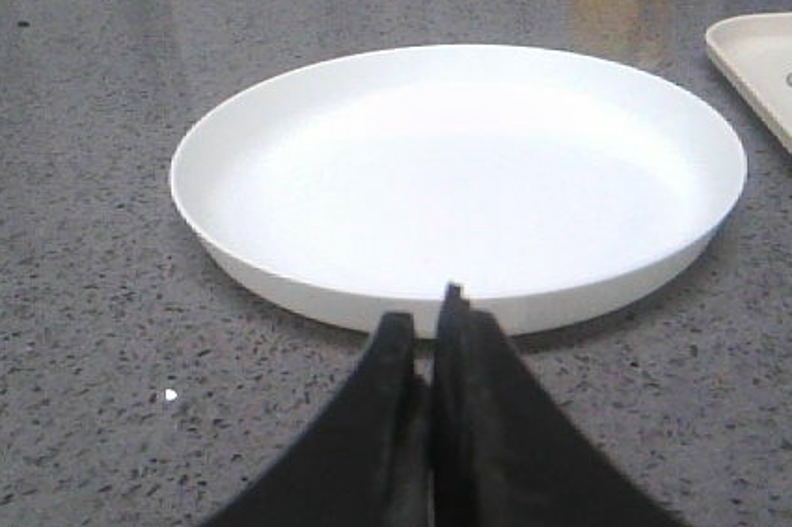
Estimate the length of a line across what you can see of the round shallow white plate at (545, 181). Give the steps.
True size ~ 16.9 cm
Edges: (175, 201), (744, 178)
Size in pixels = sqrt((744 - 175)**2 + (201 - 178)**2) = 569 px
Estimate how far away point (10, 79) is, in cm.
42.5
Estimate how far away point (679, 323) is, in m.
0.242
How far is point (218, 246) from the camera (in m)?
0.245
